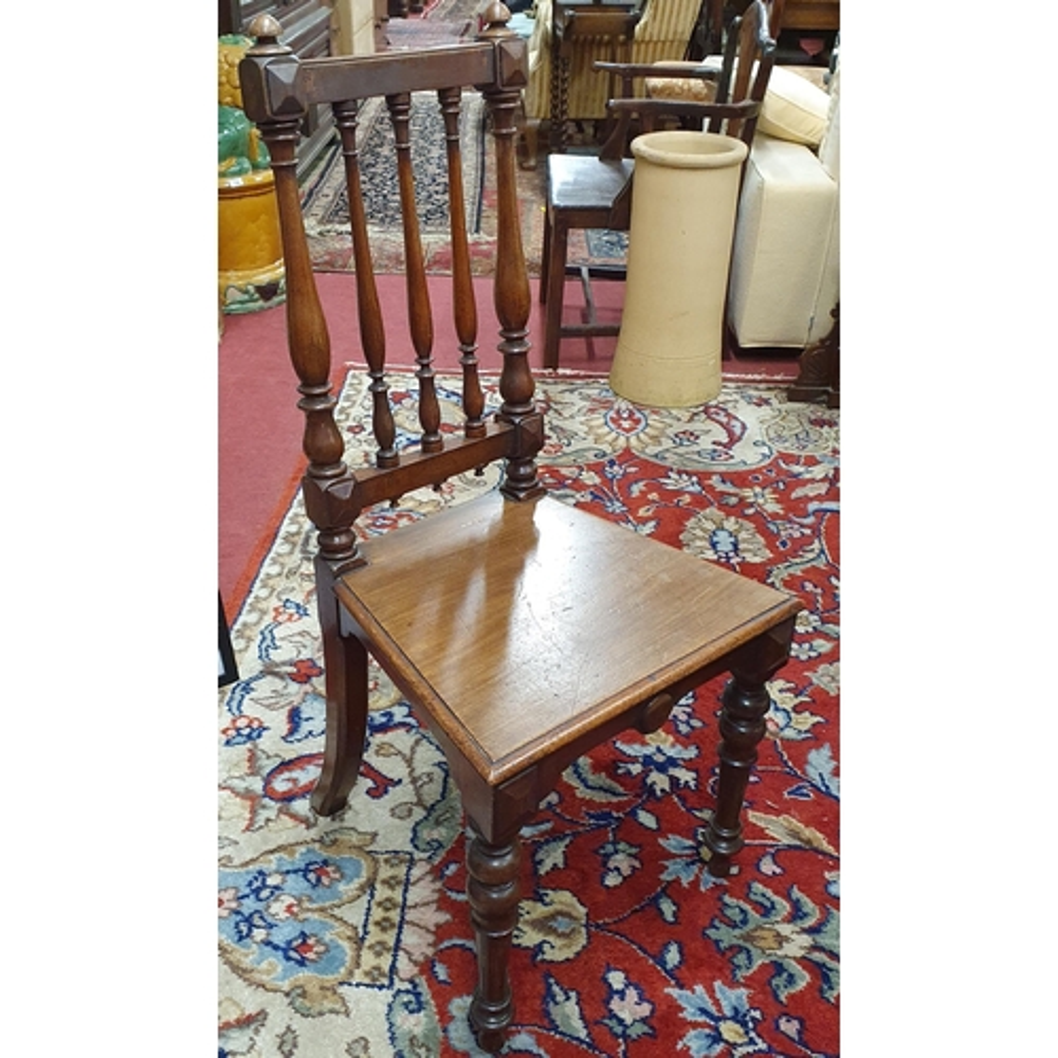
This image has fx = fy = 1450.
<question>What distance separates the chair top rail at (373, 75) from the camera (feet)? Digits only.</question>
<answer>5.4</answer>
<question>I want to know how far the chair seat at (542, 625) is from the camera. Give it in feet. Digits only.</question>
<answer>5.5</answer>
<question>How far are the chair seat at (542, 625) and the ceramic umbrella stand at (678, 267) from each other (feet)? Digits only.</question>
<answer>4.9</answer>
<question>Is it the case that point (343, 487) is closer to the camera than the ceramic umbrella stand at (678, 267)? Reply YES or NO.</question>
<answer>YES.</answer>
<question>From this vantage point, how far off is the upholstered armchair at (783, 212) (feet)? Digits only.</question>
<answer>10.3</answer>
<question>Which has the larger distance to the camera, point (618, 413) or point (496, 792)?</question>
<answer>point (618, 413)</answer>
